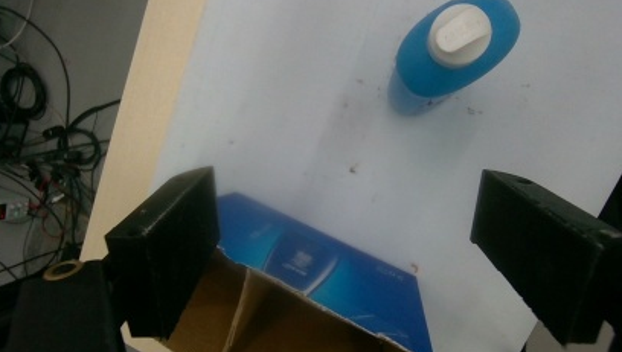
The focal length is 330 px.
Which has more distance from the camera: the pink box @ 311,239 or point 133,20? No pink box in this image
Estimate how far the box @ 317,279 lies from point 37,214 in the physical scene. Roughly 149.0 cm
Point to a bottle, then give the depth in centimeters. 445,57, 18.5 cm
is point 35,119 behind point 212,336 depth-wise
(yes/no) Yes
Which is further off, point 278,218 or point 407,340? Point 278,218
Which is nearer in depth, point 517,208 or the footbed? Footbed not visible
